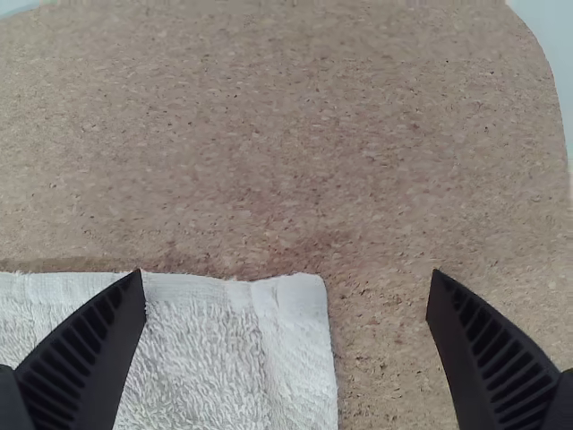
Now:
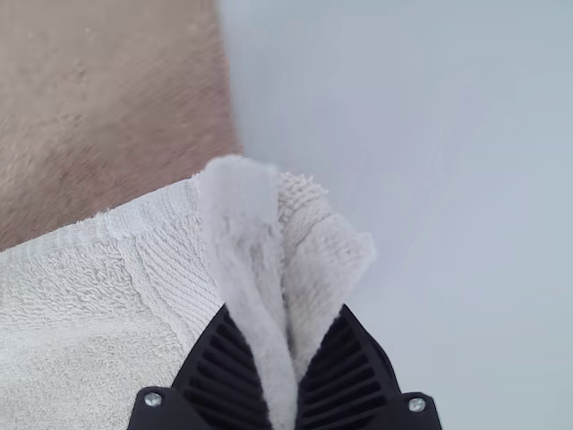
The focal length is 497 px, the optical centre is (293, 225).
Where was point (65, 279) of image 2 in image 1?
out of view
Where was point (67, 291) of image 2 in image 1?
out of view
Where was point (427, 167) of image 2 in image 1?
out of view
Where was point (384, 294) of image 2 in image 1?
out of view
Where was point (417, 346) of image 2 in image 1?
out of view
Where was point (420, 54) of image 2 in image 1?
out of view
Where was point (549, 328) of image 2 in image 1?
out of view
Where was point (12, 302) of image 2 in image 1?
out of view
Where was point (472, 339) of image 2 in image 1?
out of view
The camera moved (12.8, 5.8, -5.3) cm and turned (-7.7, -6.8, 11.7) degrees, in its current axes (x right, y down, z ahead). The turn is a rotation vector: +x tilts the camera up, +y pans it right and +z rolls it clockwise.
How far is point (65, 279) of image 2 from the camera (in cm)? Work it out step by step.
In image 1: out of view, so can't triangulate
Depth ~ 17.1 cm
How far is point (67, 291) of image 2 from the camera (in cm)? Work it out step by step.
In image 1: out of view, so can't triangulate
Depth ~ 17.1 cm
